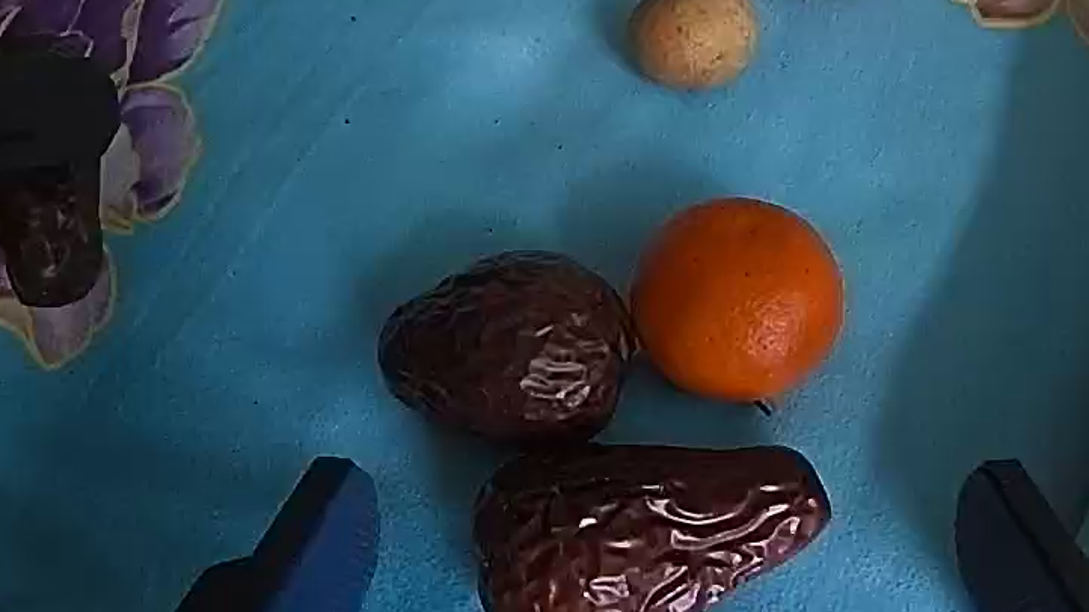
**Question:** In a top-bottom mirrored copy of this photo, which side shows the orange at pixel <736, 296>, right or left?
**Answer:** right

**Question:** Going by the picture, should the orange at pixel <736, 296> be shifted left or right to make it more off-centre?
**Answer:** right

